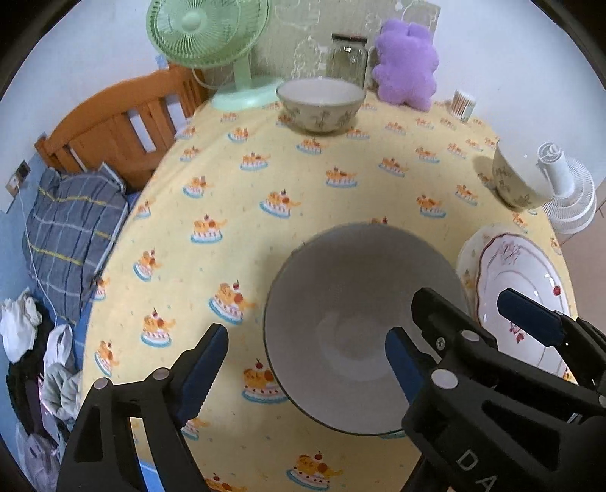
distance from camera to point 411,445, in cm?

That's 13.7 centimeters.

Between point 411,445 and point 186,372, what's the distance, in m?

That's roughly 0.187 meters.

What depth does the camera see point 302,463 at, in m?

It's about 0.135 meters away.

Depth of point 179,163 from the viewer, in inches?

It's 11.3 inches away.

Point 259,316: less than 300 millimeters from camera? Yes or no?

yes

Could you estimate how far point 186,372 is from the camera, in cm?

Roughly 7.0 centimeters from the viewpoint.

